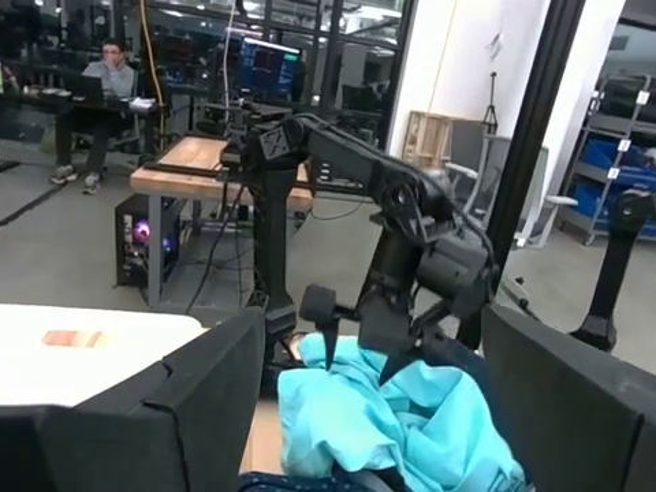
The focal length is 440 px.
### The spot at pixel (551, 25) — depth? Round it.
Estimated at 58 cm.

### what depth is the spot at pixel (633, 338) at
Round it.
It's 295 cm away.

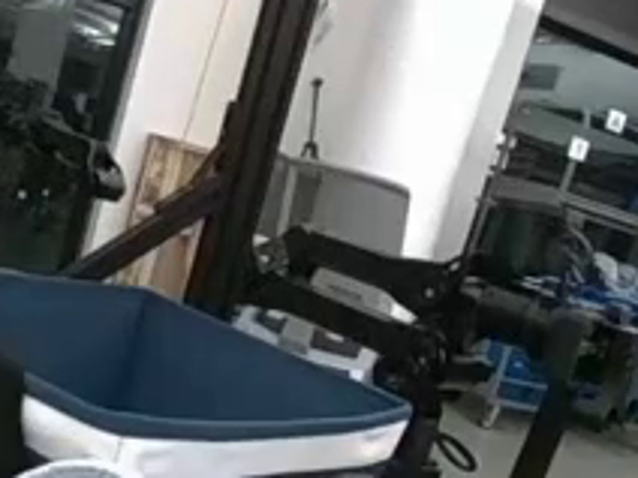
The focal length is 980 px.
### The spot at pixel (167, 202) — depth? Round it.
Estimated at 79 cm.

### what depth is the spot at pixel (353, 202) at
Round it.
It's 333 cm away.

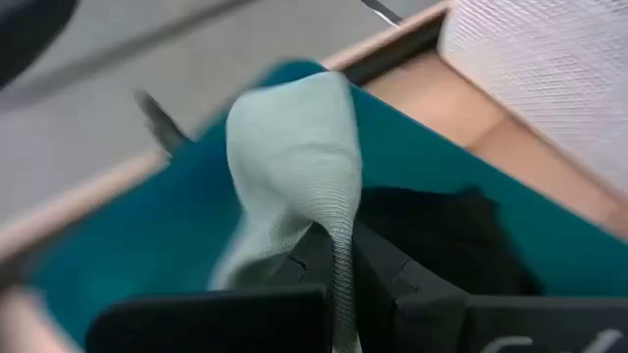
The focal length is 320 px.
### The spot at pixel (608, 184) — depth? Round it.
Estimated at 23 cm.

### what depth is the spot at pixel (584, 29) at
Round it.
It's 19 cm away.

